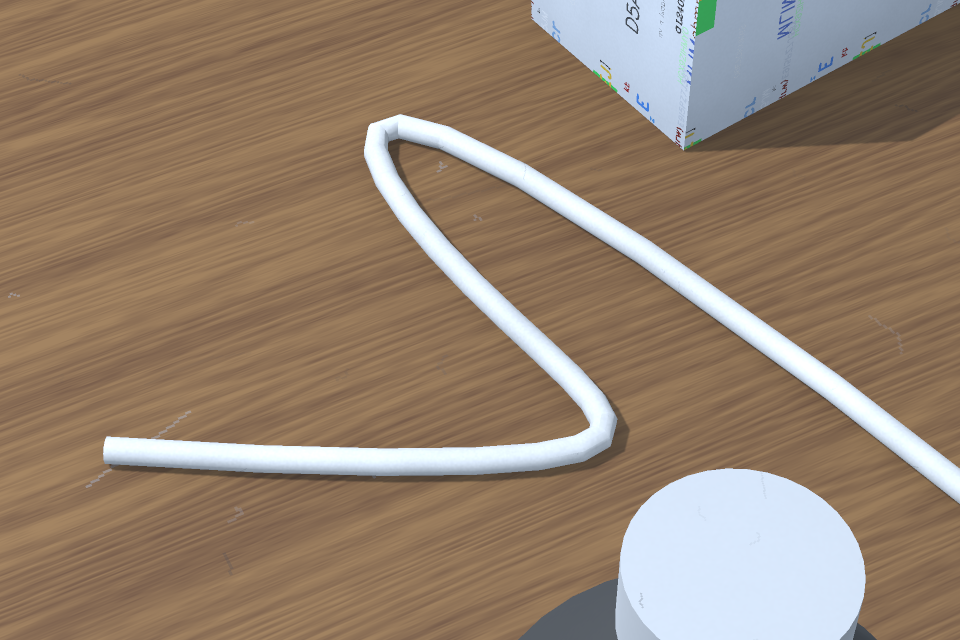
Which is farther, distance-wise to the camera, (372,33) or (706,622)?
(372,33)

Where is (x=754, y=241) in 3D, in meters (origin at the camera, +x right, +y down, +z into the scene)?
(0.071, -0.020, 0.505)

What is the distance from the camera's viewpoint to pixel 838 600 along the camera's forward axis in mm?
236

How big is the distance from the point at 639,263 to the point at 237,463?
0.383 ft

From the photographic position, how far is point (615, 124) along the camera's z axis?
53.4cm

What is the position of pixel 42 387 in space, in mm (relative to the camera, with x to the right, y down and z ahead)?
(-106, 16, 474)

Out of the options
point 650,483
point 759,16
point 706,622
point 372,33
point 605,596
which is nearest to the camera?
point 706,622

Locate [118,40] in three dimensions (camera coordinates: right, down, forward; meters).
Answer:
(-0.104, -0.080, 0.559)

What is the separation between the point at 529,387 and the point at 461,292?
0.116ft

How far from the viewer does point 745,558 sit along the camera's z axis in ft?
0.79

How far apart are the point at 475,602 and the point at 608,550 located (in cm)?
3.3

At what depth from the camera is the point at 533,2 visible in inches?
21.95

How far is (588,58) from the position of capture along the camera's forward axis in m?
0.55

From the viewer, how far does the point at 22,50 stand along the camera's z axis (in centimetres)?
55.6

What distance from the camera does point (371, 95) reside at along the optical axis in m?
0.54

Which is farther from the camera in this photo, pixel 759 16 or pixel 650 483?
pixel 759 16

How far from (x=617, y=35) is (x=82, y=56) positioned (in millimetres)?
153

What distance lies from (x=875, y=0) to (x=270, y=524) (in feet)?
0.74

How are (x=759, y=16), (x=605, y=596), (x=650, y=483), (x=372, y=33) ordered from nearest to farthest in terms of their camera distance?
1. (x=605, y=596)
2. (x=650, y=483)
3. (x=759, y=16)
4. (x=372, y=33)

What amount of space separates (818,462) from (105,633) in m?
0.17

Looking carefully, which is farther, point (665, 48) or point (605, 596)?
point (665, 48)

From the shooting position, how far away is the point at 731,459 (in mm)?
458

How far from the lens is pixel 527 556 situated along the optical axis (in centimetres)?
44.0
